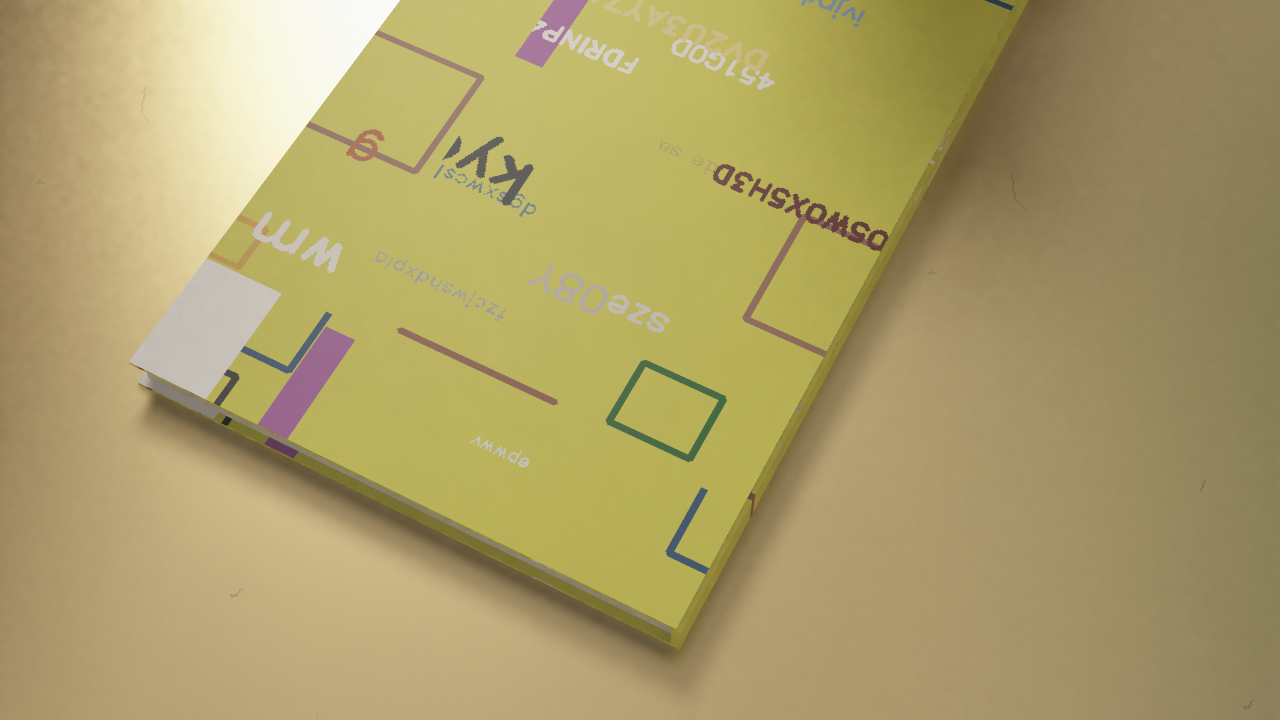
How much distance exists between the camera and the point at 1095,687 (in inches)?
15.20

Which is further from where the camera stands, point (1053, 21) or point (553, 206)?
point (1053, 21)

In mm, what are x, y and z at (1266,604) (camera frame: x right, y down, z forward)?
(129, 50, 395)

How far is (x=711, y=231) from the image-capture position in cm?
42.7

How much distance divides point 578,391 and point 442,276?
4.2 centimetres

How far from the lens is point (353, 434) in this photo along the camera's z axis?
15.78 inches

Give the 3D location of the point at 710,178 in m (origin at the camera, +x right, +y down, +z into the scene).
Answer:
(0.016, -0.041, 0.434)

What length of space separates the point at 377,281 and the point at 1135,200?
0.18 metres

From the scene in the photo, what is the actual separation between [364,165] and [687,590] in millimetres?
126

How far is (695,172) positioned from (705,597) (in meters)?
0.10

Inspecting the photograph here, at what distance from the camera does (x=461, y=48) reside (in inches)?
17.78

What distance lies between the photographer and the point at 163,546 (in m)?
0.40

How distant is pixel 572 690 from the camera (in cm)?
38.4

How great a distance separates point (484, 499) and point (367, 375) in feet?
0.13

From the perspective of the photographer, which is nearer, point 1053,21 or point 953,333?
point 953,333

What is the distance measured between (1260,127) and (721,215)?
134mm

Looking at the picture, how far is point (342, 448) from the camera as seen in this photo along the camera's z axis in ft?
1.31

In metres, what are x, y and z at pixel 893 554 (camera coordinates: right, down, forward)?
(0.053, 0.041, 0.400)

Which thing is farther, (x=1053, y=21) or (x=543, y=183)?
(x=1053, y=21)

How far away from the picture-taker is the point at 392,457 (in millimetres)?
398

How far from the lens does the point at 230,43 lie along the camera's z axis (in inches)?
18.28
